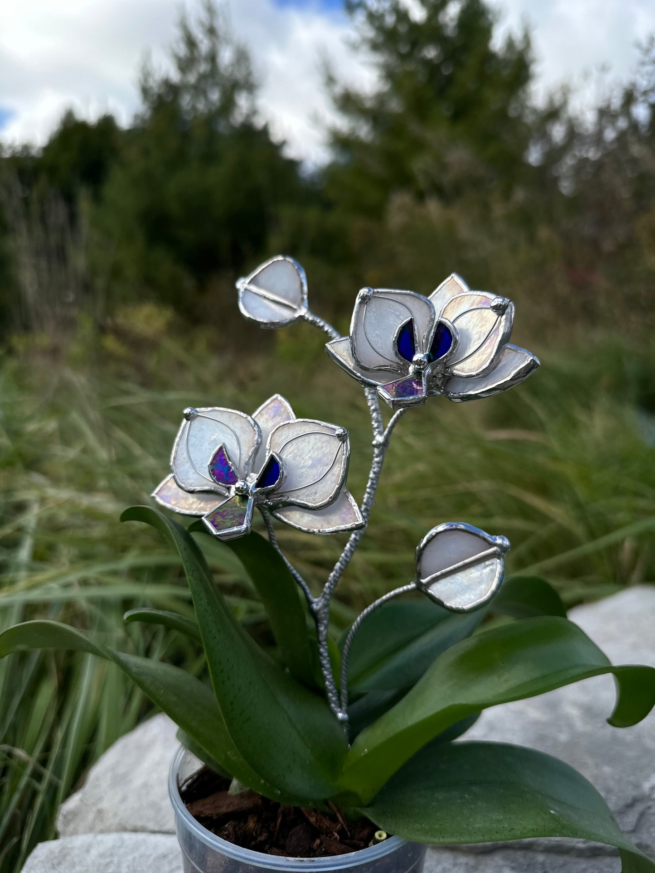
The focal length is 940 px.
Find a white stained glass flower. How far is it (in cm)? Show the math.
Location: (432, 345)
Endpoints: (327, 343), (537, 359)
Size in pixels = sqrt((537 - 327)^2 + (359 - 343)^2) = 211 px
Real size ≈ 9.6 cm
Depth = focal length * real size / size in pixels = 940 * 9.6 / 211 = 42.8 cm
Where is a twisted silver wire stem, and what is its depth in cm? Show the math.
Location: (350, 547)
Endpoints: (333, 711), (336, 330)
Size in pixels = sqrt((336 - 333)^2 + (711 - 330)^2) = 381 px
Real size ≈ 18.9 cm
Depth = focal length * real size / size in pixels = 940 * 18.9 / 381 = 46.6 cm
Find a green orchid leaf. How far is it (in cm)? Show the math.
Location: (258, 687)
Endpoints: (145, 506), (323, 797)
Size in pixels = sqrt((323 - 145)^2 + (797 - 506)^2) = 341 px
Real size ≈ 15.8 cm
Depth = focal length * real size / size in pixels = 940 * 15.8 / 341 = 43.6 cm
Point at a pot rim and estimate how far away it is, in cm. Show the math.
Location: (261, 856)
Endpoints: (174, 808), (389, 854)
Size in pixels = sqrt((389 - 174)^2 + (854 - 808)^2) = 220 px
Real size ≈ 10.1 cm
Depth = focal length * real size / size in pixels = 940 * 10.1 / 220 = 43.2 cm
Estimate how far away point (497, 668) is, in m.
0.433
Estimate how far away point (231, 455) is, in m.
0.444
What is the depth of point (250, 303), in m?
0.497
